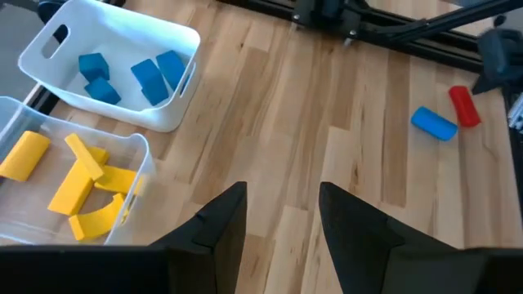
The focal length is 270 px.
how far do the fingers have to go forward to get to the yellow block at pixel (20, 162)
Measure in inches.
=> Roughly 8.0 inches.
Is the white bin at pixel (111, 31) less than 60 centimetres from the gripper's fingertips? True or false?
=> True
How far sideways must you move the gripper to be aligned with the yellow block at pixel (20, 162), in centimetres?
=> That's 31.2 centimetres left.
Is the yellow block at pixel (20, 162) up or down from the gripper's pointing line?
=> Move down.
